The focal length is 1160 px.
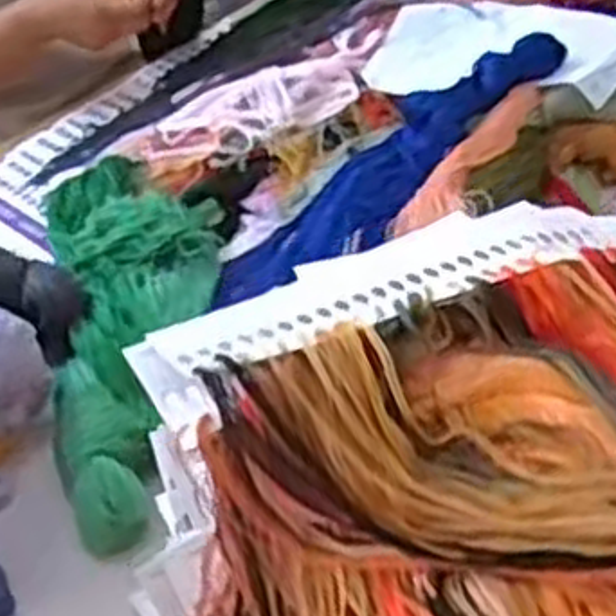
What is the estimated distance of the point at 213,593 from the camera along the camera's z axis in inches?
27.87

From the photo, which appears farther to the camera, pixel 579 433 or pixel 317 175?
pixel 317 175

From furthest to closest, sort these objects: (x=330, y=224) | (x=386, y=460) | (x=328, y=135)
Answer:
(x=328, y=135)
(x=330, y=224)
(x=386, y=460)

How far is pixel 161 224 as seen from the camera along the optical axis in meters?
1.125

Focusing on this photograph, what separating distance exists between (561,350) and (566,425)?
4.4cm

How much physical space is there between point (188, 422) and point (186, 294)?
0.524m

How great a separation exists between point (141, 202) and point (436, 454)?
2.099ft

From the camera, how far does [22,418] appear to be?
959 mm

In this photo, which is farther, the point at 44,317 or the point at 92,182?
the point at 92,182

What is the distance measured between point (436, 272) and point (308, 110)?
2.316 ft

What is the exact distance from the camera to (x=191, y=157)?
124.6 cm

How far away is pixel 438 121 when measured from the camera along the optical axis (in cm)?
114.4

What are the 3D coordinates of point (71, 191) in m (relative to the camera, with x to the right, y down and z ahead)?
(-0.245, -0.121, 1.222)

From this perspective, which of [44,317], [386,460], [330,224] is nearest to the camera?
[386,460]

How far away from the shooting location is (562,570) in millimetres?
553

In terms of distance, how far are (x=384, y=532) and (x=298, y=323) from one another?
113 millimetres

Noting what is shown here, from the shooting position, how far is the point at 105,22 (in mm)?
1318

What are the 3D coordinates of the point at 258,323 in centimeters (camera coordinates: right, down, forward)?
(-2.5, 0.8, 60.4)

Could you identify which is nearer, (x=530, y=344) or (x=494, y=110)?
(x=530, y=344)

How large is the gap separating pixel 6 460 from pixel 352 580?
447 millimetres

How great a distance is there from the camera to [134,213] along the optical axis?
1.138 metres

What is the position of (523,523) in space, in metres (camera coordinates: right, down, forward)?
(0.103, 0.103, 0.552)

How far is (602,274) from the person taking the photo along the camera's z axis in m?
0.629
